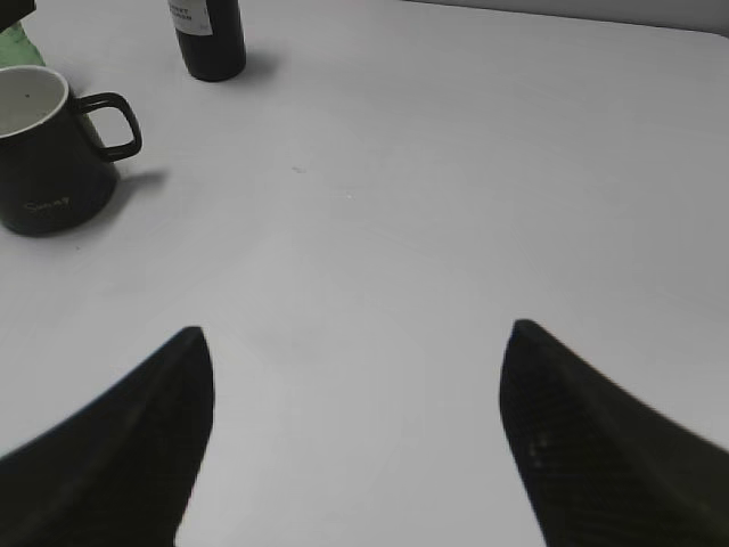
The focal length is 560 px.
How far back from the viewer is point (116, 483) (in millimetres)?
75

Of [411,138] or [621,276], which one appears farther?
[411,138]

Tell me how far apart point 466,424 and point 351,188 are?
0.204 m

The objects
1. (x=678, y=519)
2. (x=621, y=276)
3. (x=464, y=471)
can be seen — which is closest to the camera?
(x=678, y=519)

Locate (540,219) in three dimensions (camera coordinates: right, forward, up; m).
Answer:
(0.131, 0.424, 0.026)

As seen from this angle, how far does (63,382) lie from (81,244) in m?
0.110

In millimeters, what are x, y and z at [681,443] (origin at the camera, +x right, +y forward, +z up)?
(43, 77, -26)

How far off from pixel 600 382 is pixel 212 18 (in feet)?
1.572

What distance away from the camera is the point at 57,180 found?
1.234ft

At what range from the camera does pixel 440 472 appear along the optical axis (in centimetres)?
30.5

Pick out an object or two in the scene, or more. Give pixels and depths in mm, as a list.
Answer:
- mug (46, 171): 366 mm

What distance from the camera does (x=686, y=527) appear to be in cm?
6.1

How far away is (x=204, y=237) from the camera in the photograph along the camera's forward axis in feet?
1.341

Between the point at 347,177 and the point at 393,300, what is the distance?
4.88 inches

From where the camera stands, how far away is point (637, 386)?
33.9 centimetres

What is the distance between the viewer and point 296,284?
38.3 centimetres

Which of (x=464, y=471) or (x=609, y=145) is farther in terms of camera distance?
(x=609, y=145)

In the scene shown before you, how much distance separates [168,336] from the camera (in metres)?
0.356
